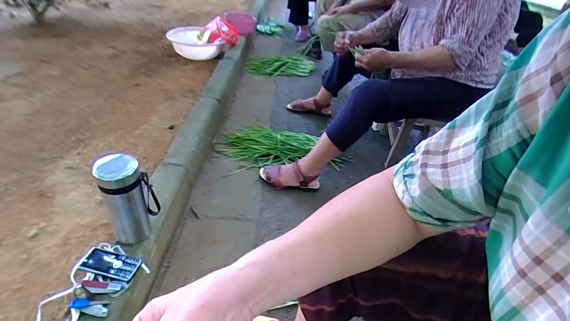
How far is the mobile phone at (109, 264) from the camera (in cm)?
65.3
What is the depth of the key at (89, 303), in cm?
58.8
